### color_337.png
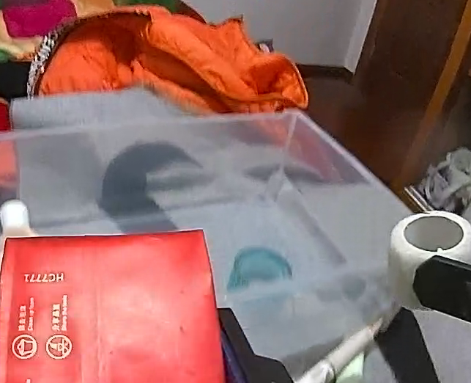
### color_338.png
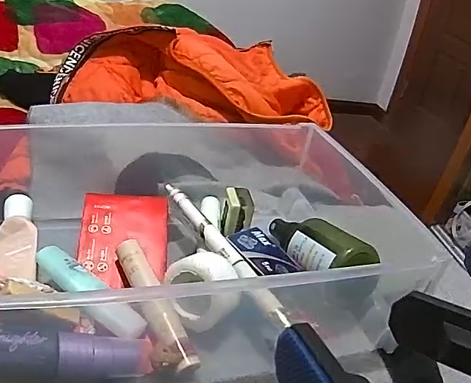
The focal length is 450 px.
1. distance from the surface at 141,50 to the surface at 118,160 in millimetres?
roughly 337 millimeters
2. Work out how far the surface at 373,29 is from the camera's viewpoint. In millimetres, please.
roughly 2290 millimeters
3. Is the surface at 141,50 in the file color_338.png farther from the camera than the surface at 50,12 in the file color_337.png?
nope
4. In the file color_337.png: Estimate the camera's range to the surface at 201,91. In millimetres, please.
roughly 549 millimeters
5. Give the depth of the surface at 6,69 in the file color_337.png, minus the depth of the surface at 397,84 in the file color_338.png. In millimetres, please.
-1876 millimeters
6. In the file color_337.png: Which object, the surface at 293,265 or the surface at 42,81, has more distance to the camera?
the surface at 42,81
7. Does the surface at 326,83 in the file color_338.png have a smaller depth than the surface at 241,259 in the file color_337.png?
nope
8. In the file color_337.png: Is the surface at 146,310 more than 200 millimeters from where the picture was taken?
nope
